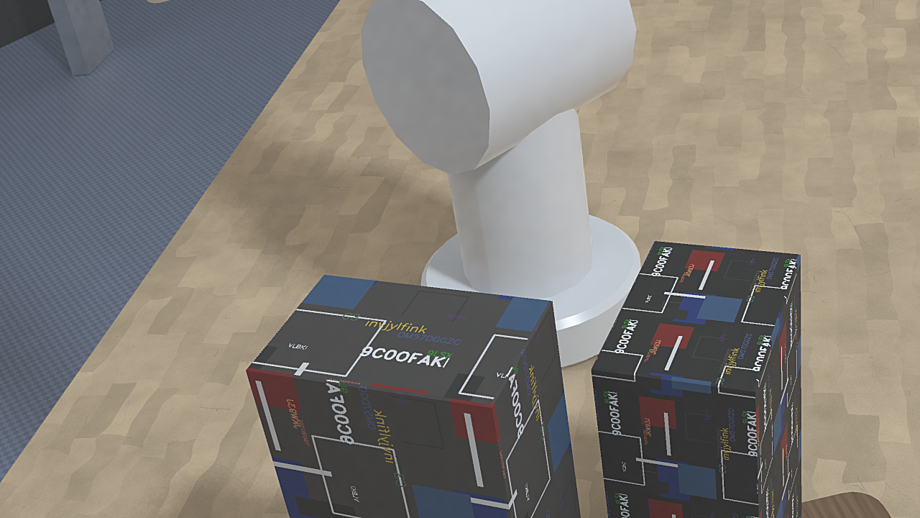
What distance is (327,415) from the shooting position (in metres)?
0.48

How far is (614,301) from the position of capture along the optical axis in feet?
2.50

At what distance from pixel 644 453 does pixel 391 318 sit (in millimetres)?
117

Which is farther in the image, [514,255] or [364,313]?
[514,255]

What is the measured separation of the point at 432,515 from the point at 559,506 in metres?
0.06

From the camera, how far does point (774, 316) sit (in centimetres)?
51.4

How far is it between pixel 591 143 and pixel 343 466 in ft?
1.80

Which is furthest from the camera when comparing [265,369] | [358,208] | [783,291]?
[358,208]

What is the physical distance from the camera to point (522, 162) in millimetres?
721

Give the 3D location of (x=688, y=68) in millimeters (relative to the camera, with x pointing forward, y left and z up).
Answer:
(1082, -192, 160)

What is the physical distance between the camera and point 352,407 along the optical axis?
0.47 metres

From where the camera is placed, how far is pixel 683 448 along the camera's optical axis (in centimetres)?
50.9

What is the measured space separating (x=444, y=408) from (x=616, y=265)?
13.88 inches

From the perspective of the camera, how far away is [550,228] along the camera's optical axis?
748 millimetres

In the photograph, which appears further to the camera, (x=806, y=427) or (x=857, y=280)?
(x=857, y=280)

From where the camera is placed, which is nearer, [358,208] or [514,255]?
[514,255]

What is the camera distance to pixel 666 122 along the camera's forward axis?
100.8 cm

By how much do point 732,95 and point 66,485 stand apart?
591 millimetres

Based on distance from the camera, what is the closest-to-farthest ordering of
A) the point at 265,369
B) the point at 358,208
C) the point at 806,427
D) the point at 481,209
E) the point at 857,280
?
the point at 265,369 < the point at 806,427 < the point at 481,209 < the point at 857,280 < the point at 358,208

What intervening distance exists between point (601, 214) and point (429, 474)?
0.46 meters

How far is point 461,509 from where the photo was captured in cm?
48.2

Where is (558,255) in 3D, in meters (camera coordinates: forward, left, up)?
(0.760, -0.058, 0.002)

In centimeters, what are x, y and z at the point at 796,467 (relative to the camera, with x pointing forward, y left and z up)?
(60.0, -15.7, -9.7)
